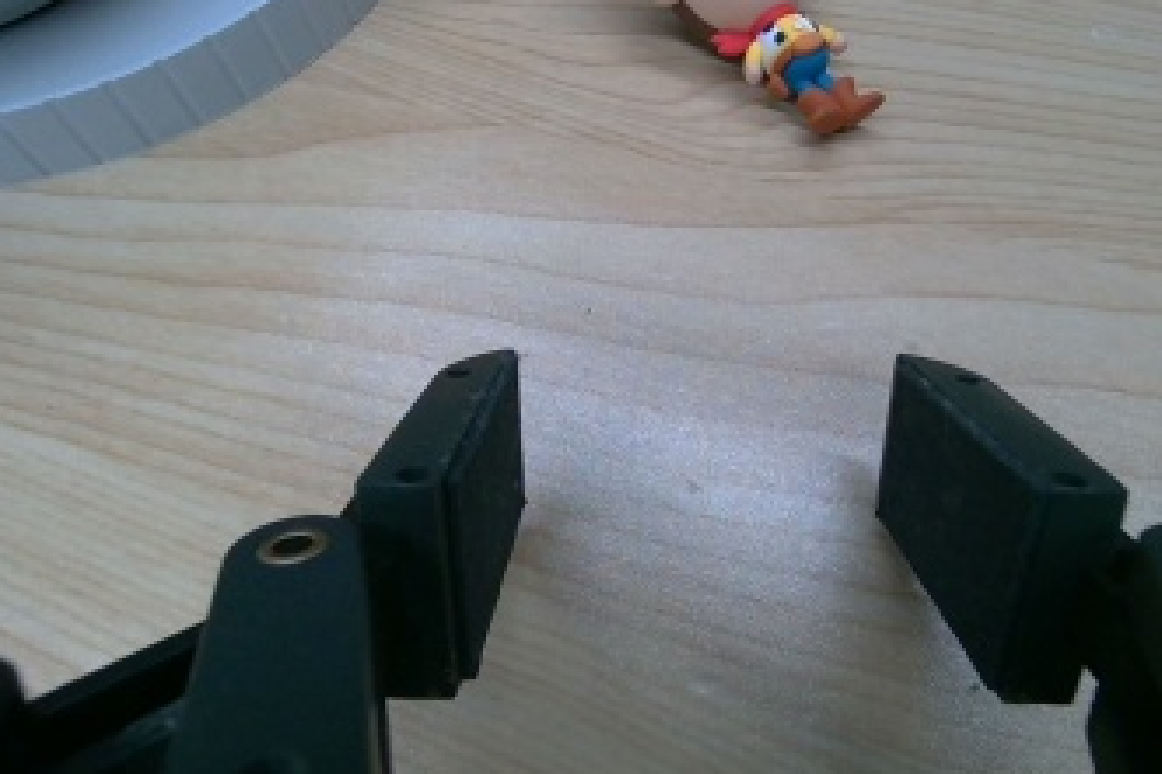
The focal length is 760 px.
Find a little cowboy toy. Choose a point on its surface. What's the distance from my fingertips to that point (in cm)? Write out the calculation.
Where the fingertips would meet: at (702, 443), depth ≈ 11.2 cm
Little cowboy toy: at (785, 54), depth ≈ 14.0 cm
Ahead = object depth − fingertip depth = 14.0 − 11.2 = 2.8 cm
Right of the fingertips ≈ 1.8 cm
Down from the fingertips ≈ -7.0 cm
Distance = √(ahead² + right² + down²) = √(2.8² + 1.8² + (-7.0)²) = 7.8 cm
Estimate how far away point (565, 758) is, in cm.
9.6
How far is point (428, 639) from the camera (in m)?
0.072
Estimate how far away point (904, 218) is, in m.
0.136
